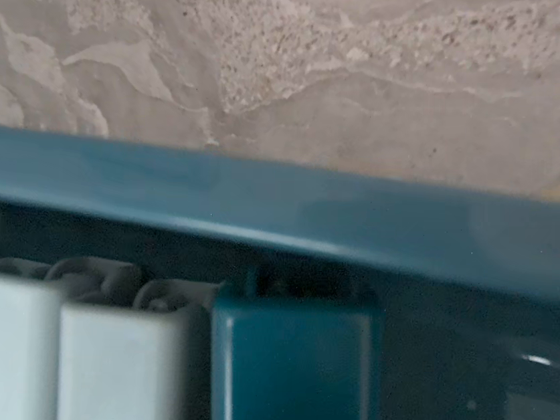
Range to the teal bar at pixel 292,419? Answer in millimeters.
roughly 71 mm
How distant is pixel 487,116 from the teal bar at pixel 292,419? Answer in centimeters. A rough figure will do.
roughly 8 cm
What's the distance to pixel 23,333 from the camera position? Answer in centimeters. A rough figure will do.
roughly 9 cm
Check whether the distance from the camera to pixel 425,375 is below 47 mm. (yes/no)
no
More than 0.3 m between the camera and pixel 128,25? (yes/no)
no
